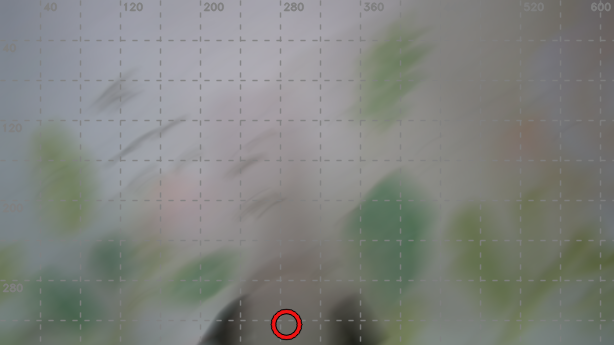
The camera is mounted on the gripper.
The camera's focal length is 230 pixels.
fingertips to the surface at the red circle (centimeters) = 1.1
